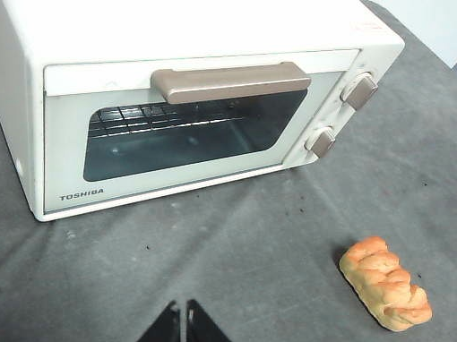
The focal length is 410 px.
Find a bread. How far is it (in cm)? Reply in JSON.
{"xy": [397, 303], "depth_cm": 41.7}
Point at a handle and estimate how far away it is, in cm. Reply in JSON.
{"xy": [188, 85], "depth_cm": 28.5}
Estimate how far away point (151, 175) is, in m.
0.404
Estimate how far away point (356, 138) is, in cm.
65.3
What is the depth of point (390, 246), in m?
0.530
